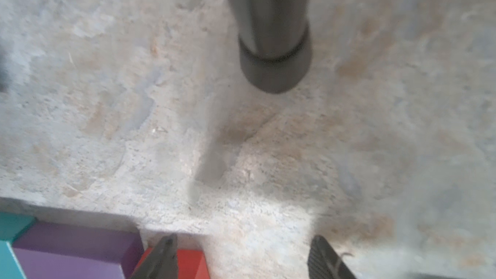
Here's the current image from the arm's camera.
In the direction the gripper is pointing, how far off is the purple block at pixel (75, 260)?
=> approx. 0.7 centimeters
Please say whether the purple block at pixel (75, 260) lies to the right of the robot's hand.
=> no
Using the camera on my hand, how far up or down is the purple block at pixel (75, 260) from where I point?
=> 2.1 centimeters down
